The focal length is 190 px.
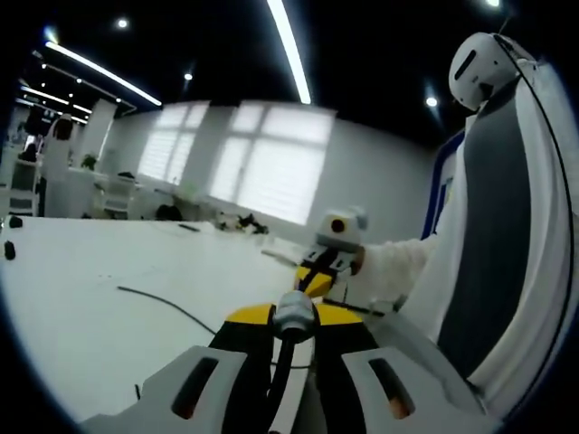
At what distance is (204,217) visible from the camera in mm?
2386

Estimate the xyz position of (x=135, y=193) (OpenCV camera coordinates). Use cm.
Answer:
(-233.2, -36.1, 212.7)

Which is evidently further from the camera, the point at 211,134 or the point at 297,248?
the point at 211,134

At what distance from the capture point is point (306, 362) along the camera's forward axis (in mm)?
370

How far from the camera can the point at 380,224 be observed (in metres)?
2.349

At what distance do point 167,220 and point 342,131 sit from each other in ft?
7.915

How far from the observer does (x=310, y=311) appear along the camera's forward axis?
0.307ft

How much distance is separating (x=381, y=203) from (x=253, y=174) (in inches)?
71.72

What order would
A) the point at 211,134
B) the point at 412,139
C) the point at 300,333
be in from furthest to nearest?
1. the point at 211,134
2. the point at 412,139
3. the point at 300,333

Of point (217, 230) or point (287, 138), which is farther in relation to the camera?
point (287, 138)

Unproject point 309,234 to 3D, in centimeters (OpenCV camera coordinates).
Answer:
(23.9, 21.9, 253.0)

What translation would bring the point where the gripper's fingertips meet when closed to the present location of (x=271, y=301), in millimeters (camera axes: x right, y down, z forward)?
(-78, 250, 543)

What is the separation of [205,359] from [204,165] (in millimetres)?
3232

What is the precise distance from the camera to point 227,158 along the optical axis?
2751mm

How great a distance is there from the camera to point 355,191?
2.420m

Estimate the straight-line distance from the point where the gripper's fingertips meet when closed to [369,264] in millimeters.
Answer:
281

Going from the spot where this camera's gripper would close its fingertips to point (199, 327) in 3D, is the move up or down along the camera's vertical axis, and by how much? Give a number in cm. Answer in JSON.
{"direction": "down", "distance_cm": 21.4}

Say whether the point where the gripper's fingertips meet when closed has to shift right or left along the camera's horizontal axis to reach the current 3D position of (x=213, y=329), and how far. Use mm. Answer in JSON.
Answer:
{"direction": "left", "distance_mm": 201}

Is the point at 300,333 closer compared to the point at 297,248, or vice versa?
the point at 300,333

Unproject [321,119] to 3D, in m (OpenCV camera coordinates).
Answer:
(0.434, -1.436, 2.509)

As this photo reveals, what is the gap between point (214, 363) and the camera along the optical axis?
0.046 m

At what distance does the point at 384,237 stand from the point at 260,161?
2.040 m

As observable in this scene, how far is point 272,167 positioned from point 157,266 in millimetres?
2248

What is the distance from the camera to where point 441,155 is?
1.897m

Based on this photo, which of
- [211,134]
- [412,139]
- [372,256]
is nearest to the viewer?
[372,256]

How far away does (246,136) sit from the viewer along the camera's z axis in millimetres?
2703

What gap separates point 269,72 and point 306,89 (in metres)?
0.848
